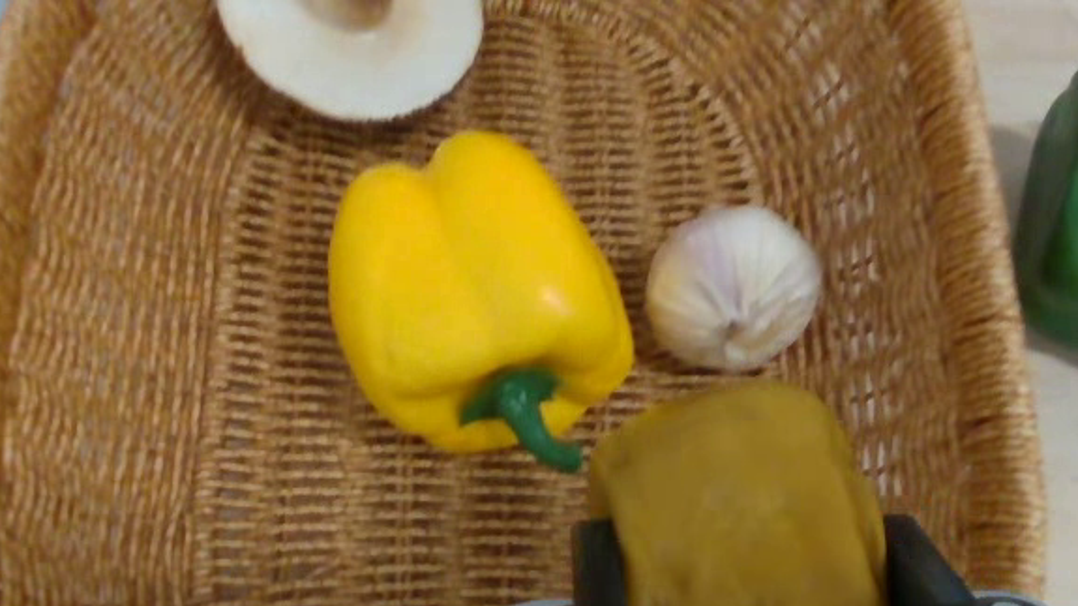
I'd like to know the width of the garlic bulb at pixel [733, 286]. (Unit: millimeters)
48 mm

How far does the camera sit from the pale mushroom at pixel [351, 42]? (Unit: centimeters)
34.3 cm

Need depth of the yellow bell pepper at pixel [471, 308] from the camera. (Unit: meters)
0.280 m

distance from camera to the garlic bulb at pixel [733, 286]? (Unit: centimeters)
31.0 cm

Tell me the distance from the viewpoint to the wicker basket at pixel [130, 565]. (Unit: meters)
0.316 m

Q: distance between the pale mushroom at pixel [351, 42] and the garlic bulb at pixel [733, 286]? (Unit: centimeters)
13.9 cm

